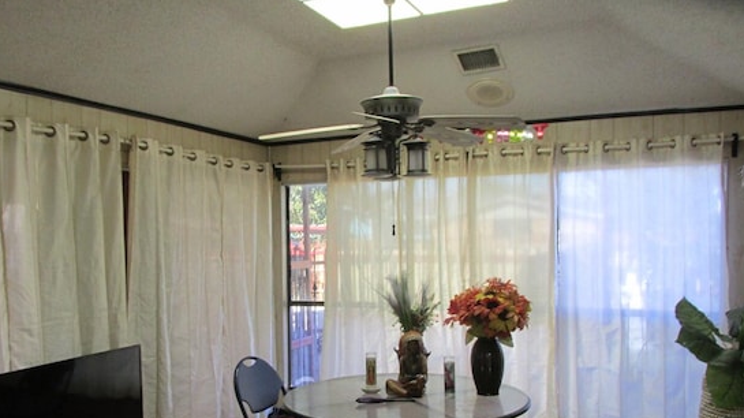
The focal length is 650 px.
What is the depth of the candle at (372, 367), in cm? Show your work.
Opposite edges: (371, 352), (371, 386)
Real span: about 18.4 cm
Apparent span = 386 - 352 = 34 px
Distance = focal length * real span / apparent span = 650 * 18.4 / 34 = 351.8 cm
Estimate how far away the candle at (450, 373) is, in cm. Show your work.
Opposite edges: (449, 357), (450, 392)
Real span: about 17.9 cm
Apparent span = sqrt((450 - 449)^2 + (392 - 357)^2) = 35 px
Distance = focal length * real span / apparent span = 650 * 17.9 / 35 = 332.4 cm
